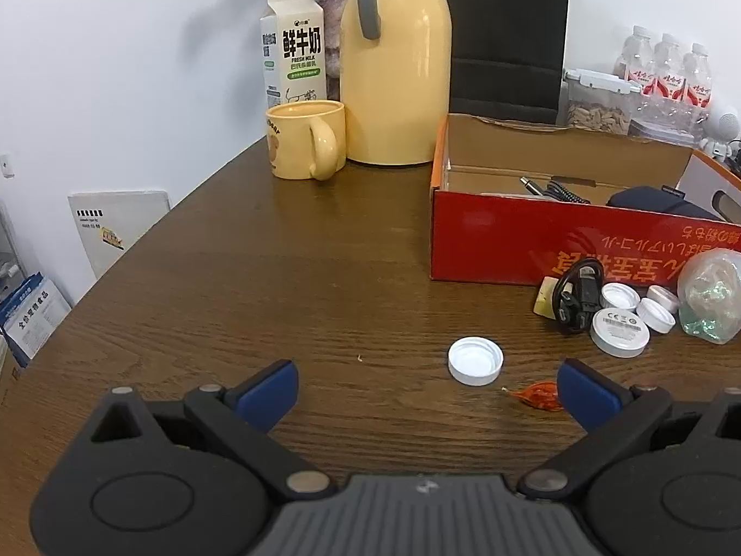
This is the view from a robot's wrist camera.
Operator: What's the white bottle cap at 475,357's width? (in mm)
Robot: 31 mm
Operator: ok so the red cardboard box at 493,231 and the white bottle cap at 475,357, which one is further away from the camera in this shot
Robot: the red cardboard box
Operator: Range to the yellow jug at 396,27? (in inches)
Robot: 15.8 in
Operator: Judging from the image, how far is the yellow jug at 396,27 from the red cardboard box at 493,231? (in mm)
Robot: 288 mm
